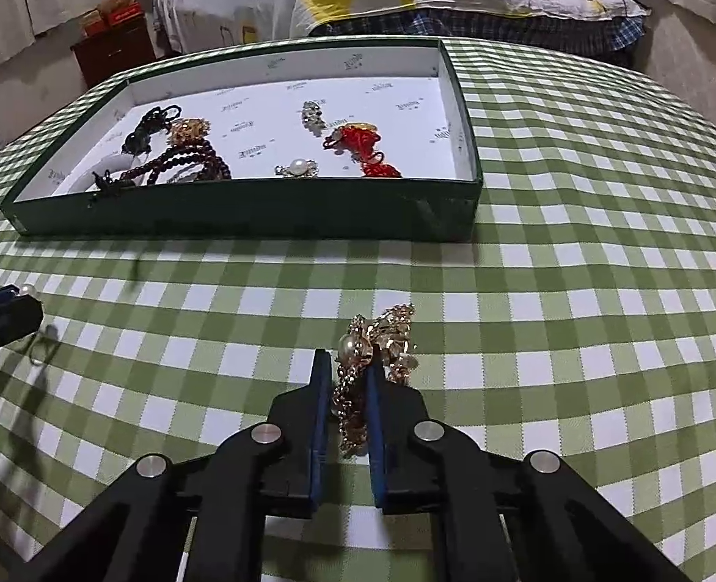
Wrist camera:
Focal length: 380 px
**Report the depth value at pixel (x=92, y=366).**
~0.140 metres

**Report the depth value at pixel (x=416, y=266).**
~0.162 metres

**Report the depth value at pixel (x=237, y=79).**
~0.300 metres

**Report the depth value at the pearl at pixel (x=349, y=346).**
~0.127 metres

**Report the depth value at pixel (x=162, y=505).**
~0.057 metres

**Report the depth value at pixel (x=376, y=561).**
~0.094 metres

